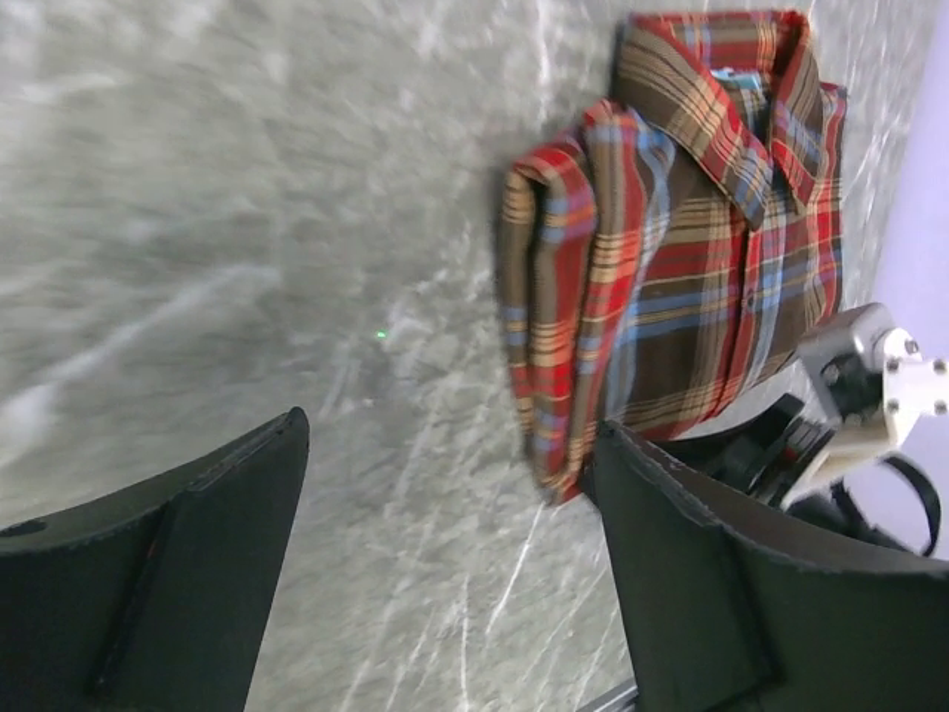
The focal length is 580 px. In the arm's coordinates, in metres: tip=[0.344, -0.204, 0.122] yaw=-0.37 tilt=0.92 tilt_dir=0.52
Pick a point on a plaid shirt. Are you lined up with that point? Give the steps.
Plaid shirt: pixel (670, 230)
Spot straight below the gripper: (288, 358)
Error right in the image ≈ 0.195 m
Error up in the image ≈ 0.052 m
Image right, in the arm's axes = (cos(yaw), sin(yaw)) = (cos(-0.37), sin(-0.37)) = (0.932, -0.362)
Image up, in the arm's axes = (-sin(yaw), cos(yaw)) = (0.362, 0.932)
Move = error right × image right + error up × image up = 0.195 × (0.932, -0.362) + 0.052 × (0.362, 0.932) = (0.201, -0.022) m
Target = tip + move = (0.344, -0.204) + (0.201, -0.022) = (0.545, -0.226) m
Length of the move = √(0.201² + (-0.022)²) = 0.202 m
Lined up (within 0.02 m)? 0.202 ≥ 0.02, so no
